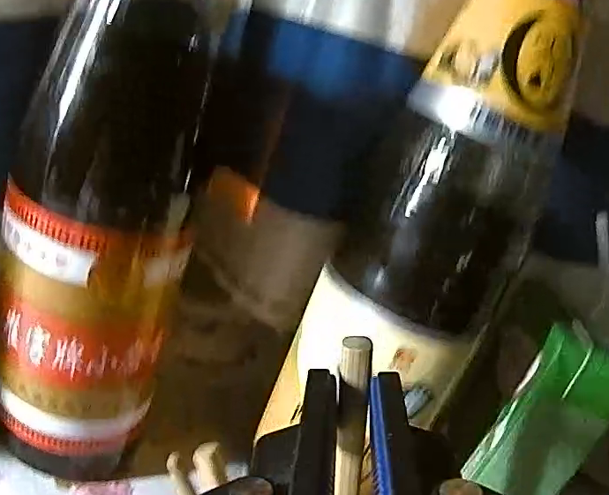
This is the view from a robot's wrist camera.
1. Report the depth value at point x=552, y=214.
21.0 centimeters
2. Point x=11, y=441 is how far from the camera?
16.5 centimeters
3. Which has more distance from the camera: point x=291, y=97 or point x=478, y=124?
Point x=291, y=97
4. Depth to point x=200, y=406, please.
22.8 centimeters
